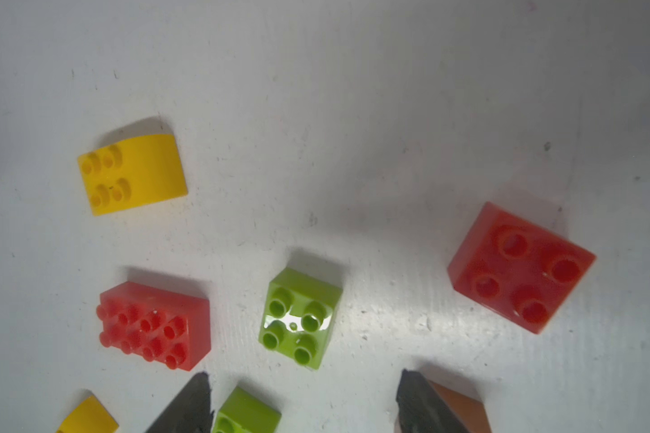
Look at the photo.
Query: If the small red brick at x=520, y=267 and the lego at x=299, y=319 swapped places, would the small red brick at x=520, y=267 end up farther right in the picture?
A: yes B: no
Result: B: no
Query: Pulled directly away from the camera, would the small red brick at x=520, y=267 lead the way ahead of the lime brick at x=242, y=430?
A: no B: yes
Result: A: no
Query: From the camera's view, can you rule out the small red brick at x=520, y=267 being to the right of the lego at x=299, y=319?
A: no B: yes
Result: A: no
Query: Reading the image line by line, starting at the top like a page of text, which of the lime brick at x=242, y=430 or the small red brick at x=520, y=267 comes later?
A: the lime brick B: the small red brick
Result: A: the lime brick
